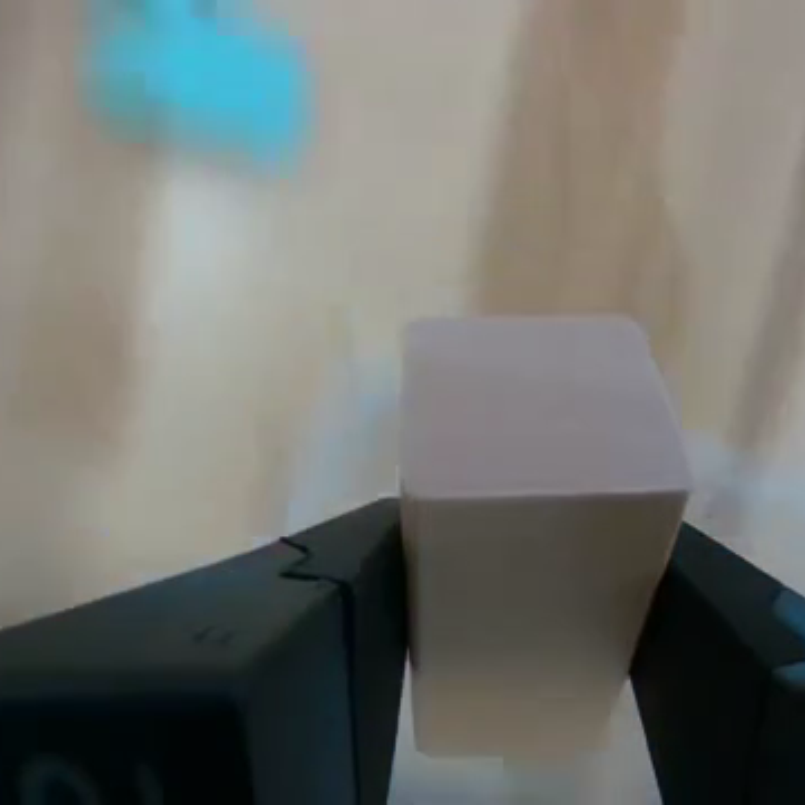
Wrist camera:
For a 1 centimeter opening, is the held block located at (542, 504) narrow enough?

no

